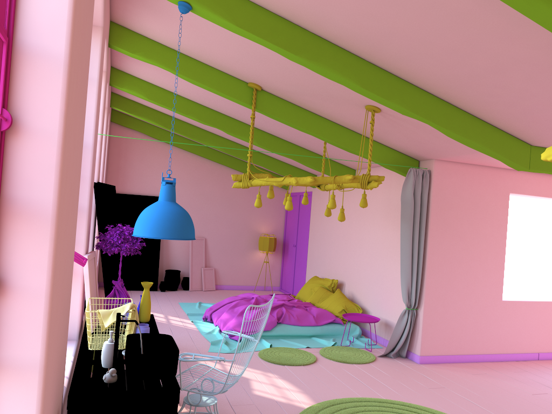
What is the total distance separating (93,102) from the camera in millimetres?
4279

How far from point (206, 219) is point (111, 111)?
3.34 m

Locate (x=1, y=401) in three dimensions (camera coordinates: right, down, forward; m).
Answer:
(-1.02, 0.70, 1.78)

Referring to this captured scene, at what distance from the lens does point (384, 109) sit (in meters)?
5.63

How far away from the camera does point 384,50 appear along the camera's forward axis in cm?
427

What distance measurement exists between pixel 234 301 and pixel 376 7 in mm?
6072

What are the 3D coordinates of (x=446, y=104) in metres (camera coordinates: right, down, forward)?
(1.73, -1.10, 4.86)

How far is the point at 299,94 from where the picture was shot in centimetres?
604

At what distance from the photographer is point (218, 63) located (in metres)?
5.95

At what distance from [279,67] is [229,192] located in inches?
268

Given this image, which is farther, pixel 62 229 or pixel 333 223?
pixel 333 223

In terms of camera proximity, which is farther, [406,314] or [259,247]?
[259,247]

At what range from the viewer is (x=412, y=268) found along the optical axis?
687 centimetres

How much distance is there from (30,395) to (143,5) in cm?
431

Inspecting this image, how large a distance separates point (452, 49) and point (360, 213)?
505 cm

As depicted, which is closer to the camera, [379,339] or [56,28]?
[56,28]

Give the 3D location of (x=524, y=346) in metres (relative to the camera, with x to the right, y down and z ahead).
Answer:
(3.87, 2.08, 7.44)

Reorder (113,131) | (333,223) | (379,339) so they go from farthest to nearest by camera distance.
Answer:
(113,131)
(333,223)
(379,339)

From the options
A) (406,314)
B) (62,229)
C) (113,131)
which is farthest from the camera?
(113,131)

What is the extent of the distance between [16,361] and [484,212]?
22.2 feet

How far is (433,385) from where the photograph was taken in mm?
5944

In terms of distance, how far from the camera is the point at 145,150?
37.3ft

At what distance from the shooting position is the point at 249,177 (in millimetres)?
6283
